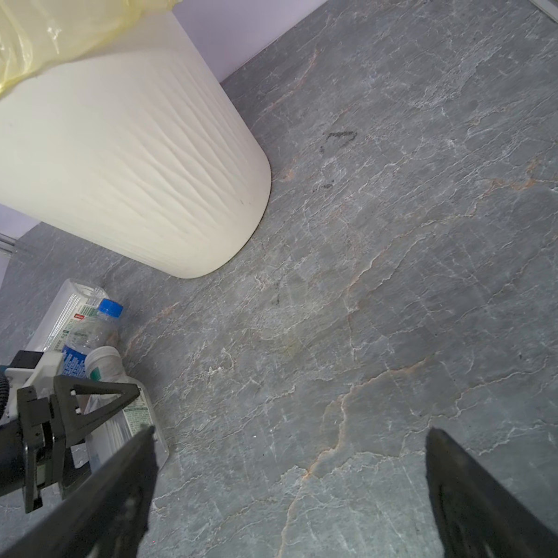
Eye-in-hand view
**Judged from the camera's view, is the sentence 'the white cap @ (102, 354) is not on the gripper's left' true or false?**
False

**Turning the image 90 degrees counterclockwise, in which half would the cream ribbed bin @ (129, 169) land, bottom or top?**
Bottom

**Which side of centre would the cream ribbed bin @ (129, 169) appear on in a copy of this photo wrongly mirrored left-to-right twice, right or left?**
Left

